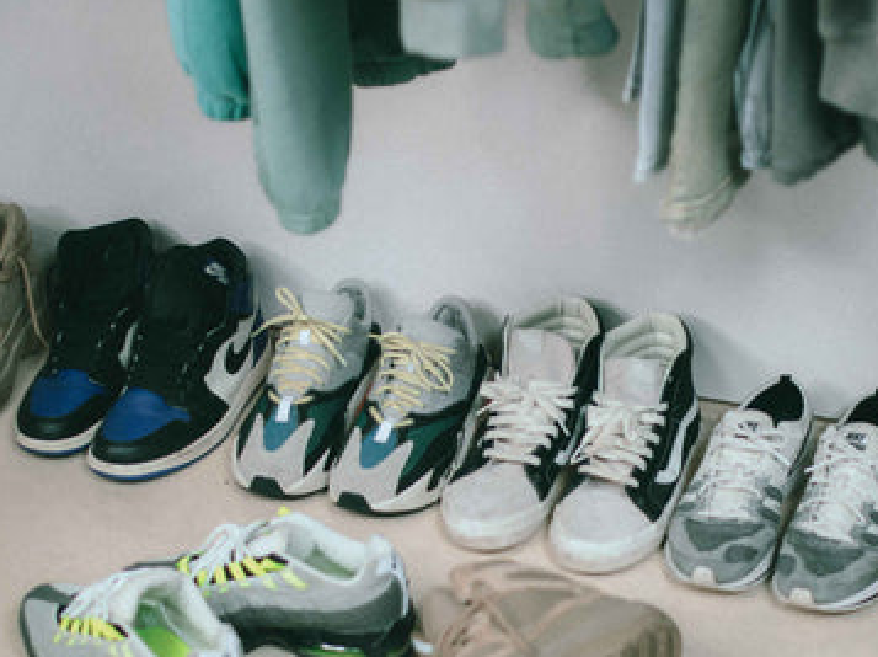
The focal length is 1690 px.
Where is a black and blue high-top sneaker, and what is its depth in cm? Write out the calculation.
Pixel: (87, 335)
Opposite edges: (50, 456), (121, 220)
Size in pixels = sqrt((121 - 50)**2 + (456 - 220)**2) = 246 px
True size ~ 27.6 cm
Depth = focal length * true size / size in pixels = 1690 * 27.6 / 246 = 189.6 cm
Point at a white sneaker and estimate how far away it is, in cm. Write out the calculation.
Pixel: (630, 449)
Opposite edges: (593, 572), (670, 313)
Size in pixels = sqrt((670 - 593)**2 + (572 - 313)**2) = 270 px
True size ~ 27.4 cm
Depth = focal length * true size / size in pixels = 1690 * 27.4 / 270 = 171.5 cm
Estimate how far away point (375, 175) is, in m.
1.791
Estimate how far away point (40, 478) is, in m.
1.838
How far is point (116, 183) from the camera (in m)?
1.913
